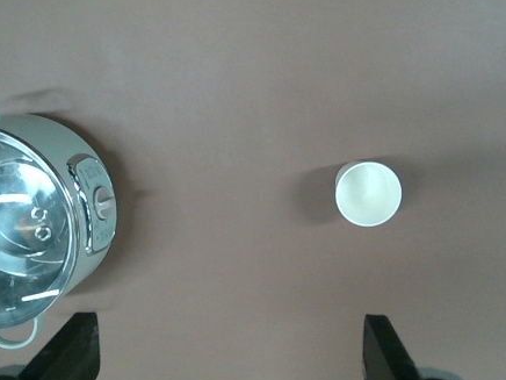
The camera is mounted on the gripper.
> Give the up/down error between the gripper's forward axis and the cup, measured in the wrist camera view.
0.006 meters up
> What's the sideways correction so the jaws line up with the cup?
0.140 meters right
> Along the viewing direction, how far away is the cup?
0.541 meters
